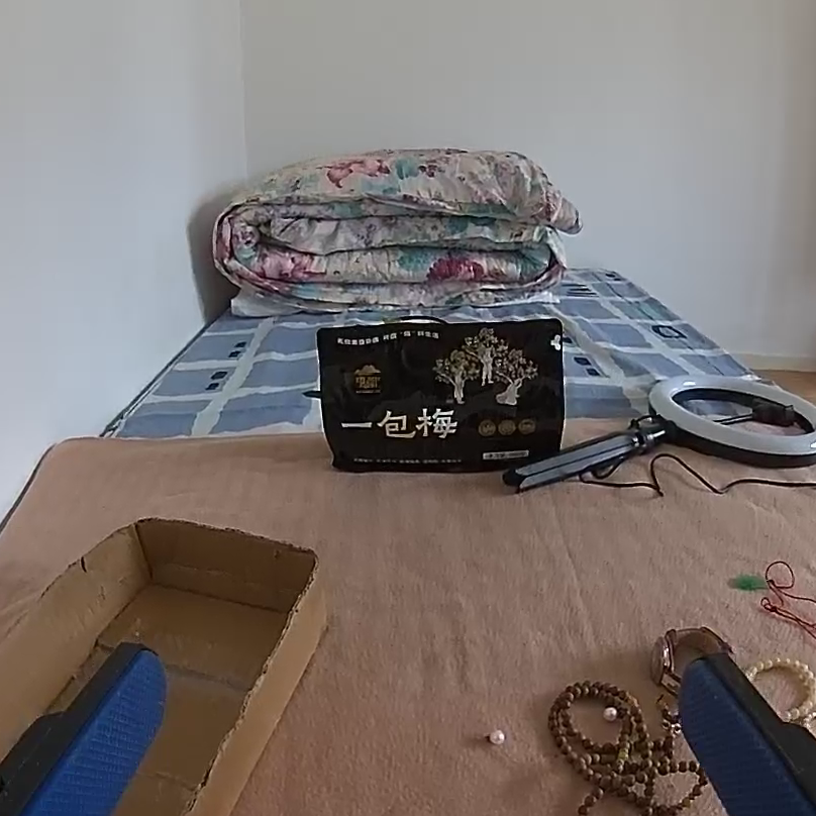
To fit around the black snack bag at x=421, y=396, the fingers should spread 15 cm.
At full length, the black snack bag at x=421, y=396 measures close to 24 cm.
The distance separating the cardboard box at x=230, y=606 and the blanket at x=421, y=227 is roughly 96 cm.
